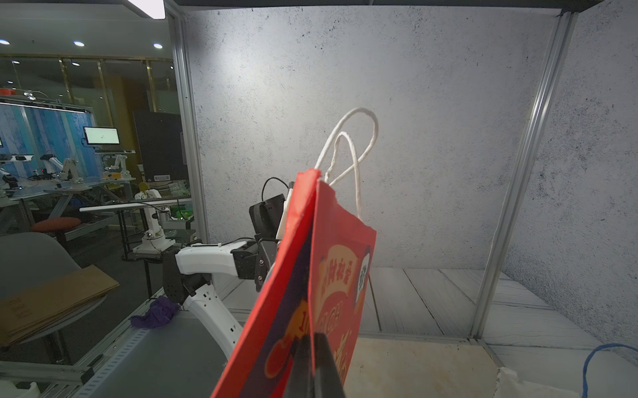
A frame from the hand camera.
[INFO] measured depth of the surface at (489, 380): 637 mm
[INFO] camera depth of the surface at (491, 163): 655 mm
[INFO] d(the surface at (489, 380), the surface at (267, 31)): 1086 mm
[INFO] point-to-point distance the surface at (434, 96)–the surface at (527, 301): 615 mm
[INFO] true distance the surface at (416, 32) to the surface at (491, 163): 402 mm
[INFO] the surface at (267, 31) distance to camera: 579 mm
